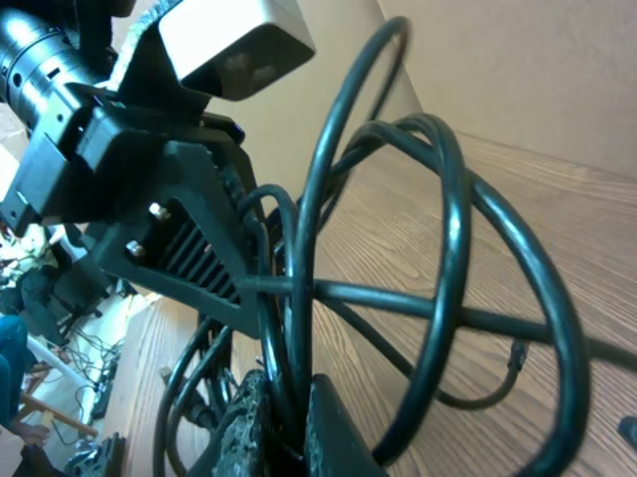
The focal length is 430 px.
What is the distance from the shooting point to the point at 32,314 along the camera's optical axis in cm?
286.6

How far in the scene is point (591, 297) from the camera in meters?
0.420

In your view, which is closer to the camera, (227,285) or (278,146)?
(227,285)

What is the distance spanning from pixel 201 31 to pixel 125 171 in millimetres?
56

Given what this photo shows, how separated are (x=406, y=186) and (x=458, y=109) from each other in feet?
0.562

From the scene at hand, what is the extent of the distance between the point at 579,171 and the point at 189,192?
57.1 cm

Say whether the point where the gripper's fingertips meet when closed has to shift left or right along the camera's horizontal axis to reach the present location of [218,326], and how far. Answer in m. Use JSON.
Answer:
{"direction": "left", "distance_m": 0.040}

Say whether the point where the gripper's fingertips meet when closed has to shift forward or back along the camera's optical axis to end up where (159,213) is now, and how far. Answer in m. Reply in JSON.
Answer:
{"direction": "forward", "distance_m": 0.068}

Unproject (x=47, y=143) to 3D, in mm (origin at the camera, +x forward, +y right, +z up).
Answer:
(142, -92, 32)

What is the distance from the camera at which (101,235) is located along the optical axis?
172mm

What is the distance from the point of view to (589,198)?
523mm

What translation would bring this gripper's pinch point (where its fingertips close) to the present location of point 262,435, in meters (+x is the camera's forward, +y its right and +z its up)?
(-0.029, -0.005, 0.004)

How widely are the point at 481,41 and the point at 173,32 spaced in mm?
586

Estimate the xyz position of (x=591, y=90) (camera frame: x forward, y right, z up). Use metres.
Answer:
(0.490, 0.305, 0.166)

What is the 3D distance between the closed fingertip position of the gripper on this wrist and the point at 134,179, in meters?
0.109

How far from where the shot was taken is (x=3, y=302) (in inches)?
104.67

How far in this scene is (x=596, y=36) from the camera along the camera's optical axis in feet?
1.451

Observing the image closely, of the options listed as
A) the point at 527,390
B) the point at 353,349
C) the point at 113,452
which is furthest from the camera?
the point at 113,452

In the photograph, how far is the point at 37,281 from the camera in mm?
2941

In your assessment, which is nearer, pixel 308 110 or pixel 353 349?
pixel 353 349

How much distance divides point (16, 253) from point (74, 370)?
93.7cm

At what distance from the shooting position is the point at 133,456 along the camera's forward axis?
0.593 meters

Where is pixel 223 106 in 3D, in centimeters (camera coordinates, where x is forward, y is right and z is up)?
(88.6, -19.7, 27.4)

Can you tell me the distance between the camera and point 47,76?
0.176 m

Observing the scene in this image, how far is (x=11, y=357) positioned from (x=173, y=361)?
5.335ft

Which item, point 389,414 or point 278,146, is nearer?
point 389,414

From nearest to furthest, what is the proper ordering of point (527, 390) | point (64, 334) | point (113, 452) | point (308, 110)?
point (527, 390) → point (113, 452) → point (308, 110) → point (64, 334)
